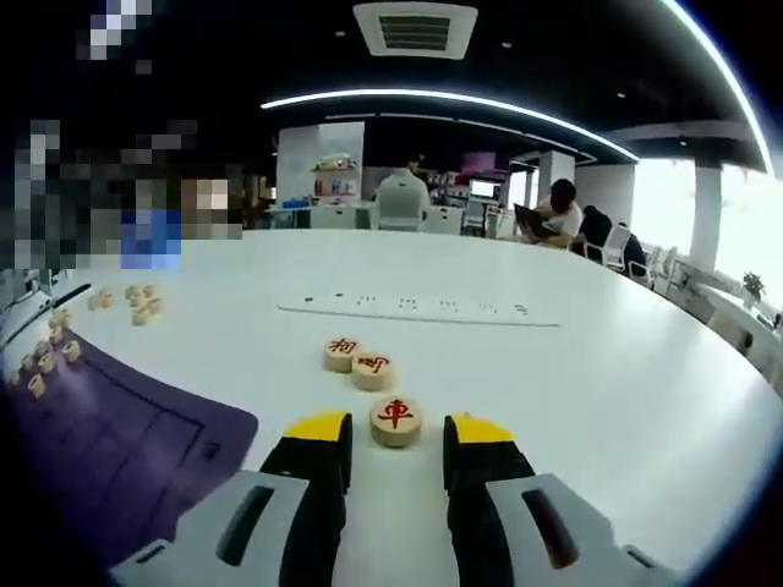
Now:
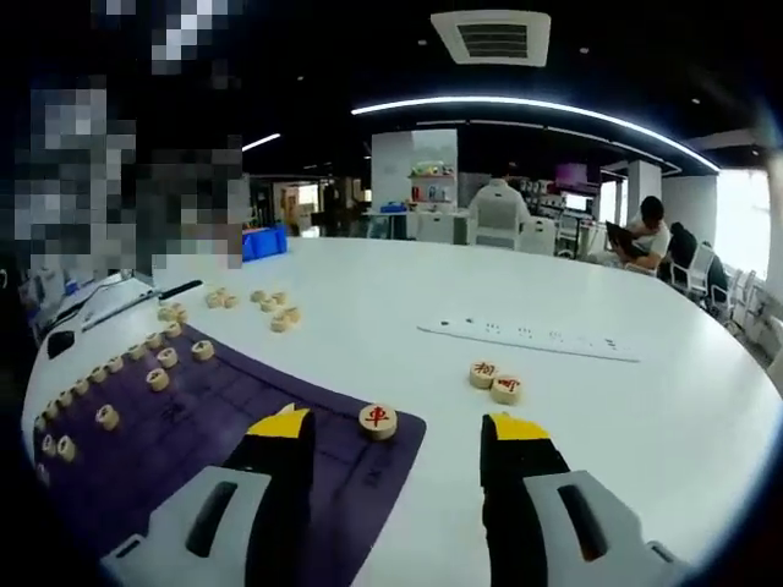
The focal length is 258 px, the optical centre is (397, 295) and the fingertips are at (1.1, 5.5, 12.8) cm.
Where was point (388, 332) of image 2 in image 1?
[245, 314]
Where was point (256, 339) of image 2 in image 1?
[117, 335]
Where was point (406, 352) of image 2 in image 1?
[257, 335]
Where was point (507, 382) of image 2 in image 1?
[372, 360]
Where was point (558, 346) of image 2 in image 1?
[451, 316]
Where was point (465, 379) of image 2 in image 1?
[318, 361]
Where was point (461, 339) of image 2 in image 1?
[325, 315]
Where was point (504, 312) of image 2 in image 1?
[388, 286]
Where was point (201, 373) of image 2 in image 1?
[67, 375]
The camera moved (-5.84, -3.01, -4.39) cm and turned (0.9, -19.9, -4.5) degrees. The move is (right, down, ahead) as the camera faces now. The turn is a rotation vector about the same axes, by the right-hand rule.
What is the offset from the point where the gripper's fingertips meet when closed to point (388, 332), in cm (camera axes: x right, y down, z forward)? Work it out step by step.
In image 1: (245, 314)
Lens distortion: too large to triangulate
Depth ≈ 30.5 cm
Right of the camera = (x − centre x) × depth / focal length = (388 − 397) × 30.5 / 258 = -1.1 cm
Down from the camera = (y − centre y) × depth / focal length = (332 − 295) × 30.5 / 258 = 4.4 cm
Offset = (right, down, depth) − fingertips = (-1.1, 4.4, 30.5) − (1.1, 5.5, 12.8) = (-2.2, -1.1, 17.7) cm
Between the fingers? no
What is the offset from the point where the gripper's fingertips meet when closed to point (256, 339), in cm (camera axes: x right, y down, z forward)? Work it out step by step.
In image 1: (117, 335)
Lens distortion: large, but it has little effect on this depth
Without the rotation = (117, 335) rotated by (-0.9, 19.9, 4.5) degrees = (261, 315)
Disparity in y = 315 − 339 = -24 px
Pixels from centre = 315 − 295 = 20 px
Depth = (focal length × move down − pixels from centre × move ahead) / disparity = (258 × (-3.01) − 20 × (-4.39)) / (-24) = (-776.58 − (-87.8)) / (-24) = -688.78 / (-24) = 28.7 cm
Right of the camera ≈ -17.7 cm
Down from the camera ≈ 5.6 cm
Offset = (right, down, depth) − fingertips = (-17.7, 5.6, 28.7) − (1.1, 5.5, 12.8) = (-18.8, 0.1, 15.9) cm
Between the fingers? no
